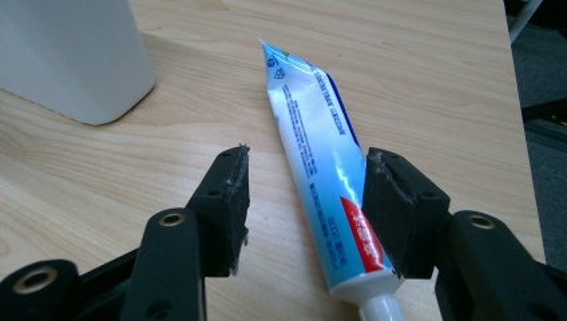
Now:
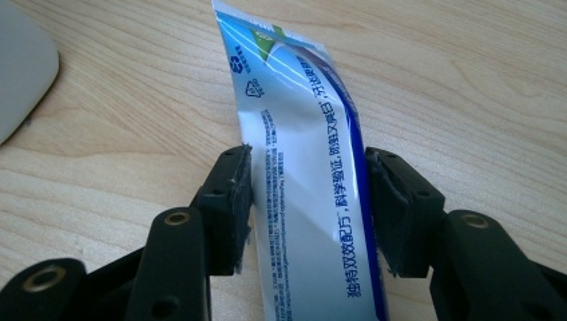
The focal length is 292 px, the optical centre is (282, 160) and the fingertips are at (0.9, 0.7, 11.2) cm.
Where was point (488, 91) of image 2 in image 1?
[398, 91]
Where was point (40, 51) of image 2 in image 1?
[145, 75]
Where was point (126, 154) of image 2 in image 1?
[195, 123]
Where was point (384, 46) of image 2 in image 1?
[340, 74]
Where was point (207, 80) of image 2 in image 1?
[244, 90]
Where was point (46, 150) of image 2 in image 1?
[143, 123]
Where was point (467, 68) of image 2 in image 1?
[385, 83]
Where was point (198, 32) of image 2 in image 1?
[237, 70]
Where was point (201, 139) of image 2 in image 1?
[242, 115]
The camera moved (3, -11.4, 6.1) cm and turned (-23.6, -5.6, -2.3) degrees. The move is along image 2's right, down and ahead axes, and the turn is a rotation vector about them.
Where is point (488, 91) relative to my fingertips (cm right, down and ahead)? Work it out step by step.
Same point in image 1: (398, 91)
Lens distortion: small
Without the rotation = (398, 91) rotated by (23.6, 5.6, 2.3) degrees = (470, -60)
Shift in y = -60 - 91 = -151 px
Pixels from centre = -60 - 160 = -220 px
Depth = (focal length × move down - pixels from centre × move ahead) / shift = (292 × (-11.4) - (-220) × 6.1) / (-151) = (-3328.8 - (-1342)) / (-151) = -1986.8 / (-151) = 13.2 cm
Right of the camera = (x - centre x) × depth / focal length = (488 - 282) × 13.2 / 292 = 9.3 cm
Down from the camera = (y - centre y) × depth / focal length = (91 - 160) × 13.2 / 292 = -3.1 cm
Offset = (right, down, depth) - fingertips = (9.3, -3.1, 13.2) - (0.9, 0.7, 11.2) = (8.4, -3.8, 2.0) cm
Would closing now pinch that exact spot? no
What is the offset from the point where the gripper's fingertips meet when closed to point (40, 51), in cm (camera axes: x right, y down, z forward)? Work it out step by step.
Same point in image 1: (145, 75)
Lens distortion: small
Without the rotation = (145, 75) rotated by (23.6, 5.6, 2.3) degrees = (157, -82)
Shift in y = -82 - 51 = -133 px
Pixels from centre = -82 - 160 = -242 px
Depth = (focal length × move down - pixels from centre × move ahead) / shift = (292 × (-11.4) - (-242) × 6.1) / (-133) = (-3328.8 - (-1476.2)) / (-133) = -1852.6 / (-133) = 13.9 cm
Right of the camera ≈ -11.7 cm
Down from the camera ≈ -5.2 cm
Offset = (right, down, depth) - fingertips = (-11.7, -5.2, 13.9) - (0.9, 0.7, 11.2) = (-12.6, -5.9, 2.7) cm
Would closing now pinch that exact spot? no
